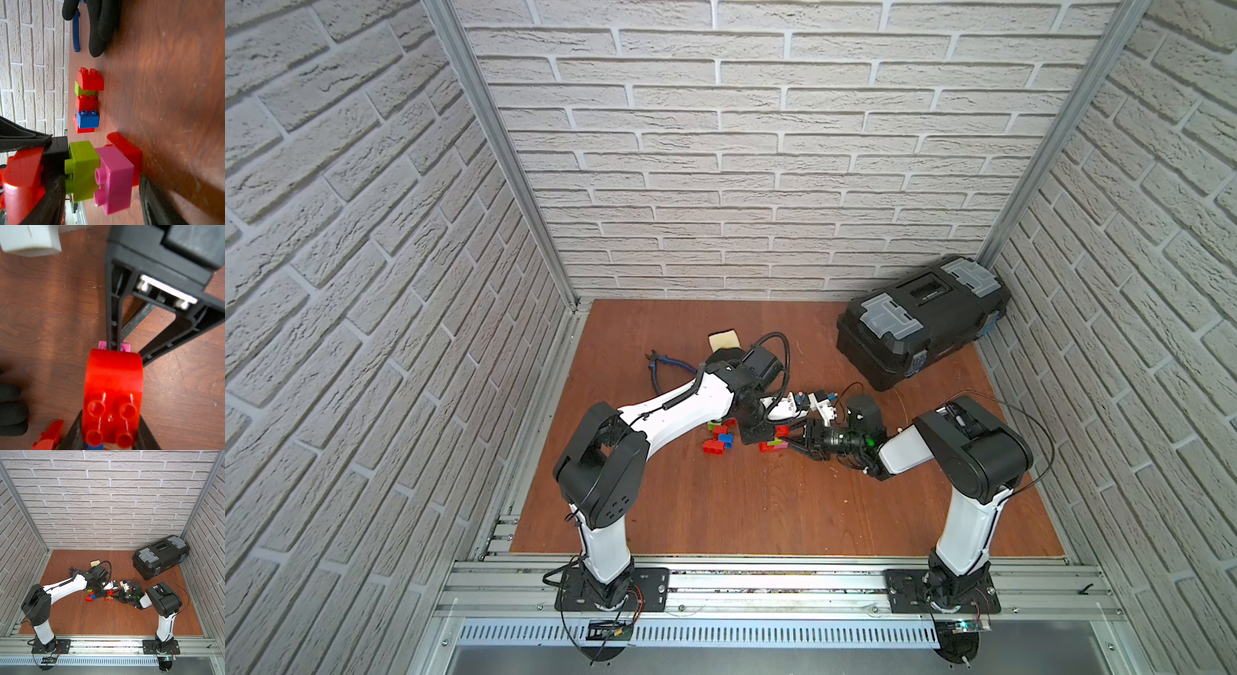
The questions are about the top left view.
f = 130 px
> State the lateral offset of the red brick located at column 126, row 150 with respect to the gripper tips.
right: 0.7 inches
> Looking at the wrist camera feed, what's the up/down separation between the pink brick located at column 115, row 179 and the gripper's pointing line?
up: 0.5 inches
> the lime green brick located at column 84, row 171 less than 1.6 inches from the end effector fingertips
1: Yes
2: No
1: Yes
